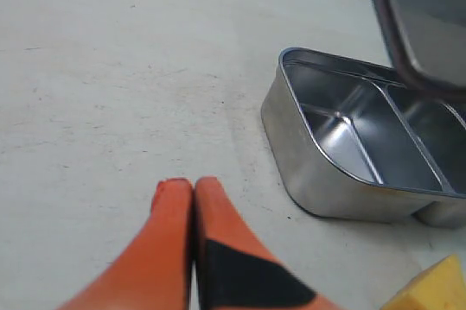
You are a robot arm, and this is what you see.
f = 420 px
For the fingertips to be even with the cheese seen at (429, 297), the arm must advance 11 centimetres.
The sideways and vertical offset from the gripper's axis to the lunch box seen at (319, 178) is 9 centimetres right and 8 centimetres down.
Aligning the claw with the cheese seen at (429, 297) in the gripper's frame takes 15 centimetres right and 14 centimetres down.
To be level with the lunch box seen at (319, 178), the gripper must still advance 16 centimetres.
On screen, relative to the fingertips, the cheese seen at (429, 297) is lower.
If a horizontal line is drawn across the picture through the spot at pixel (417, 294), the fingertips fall above it.
